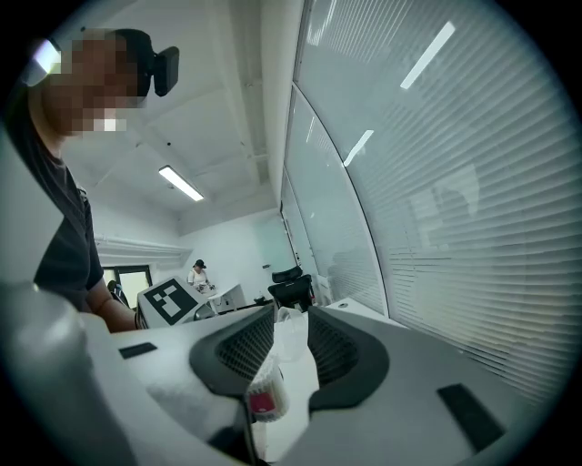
- Guess how far pixel x=249, y=256 is from the lens. Roughly is fine.
- 3.4 metres
- Give me the depth of pixel x=221, y=162. Roughly is fine.
- 2.5 metres
- What is the depth value of pixel x=418, y=223? Roughly is fine.
- 0.3 metres
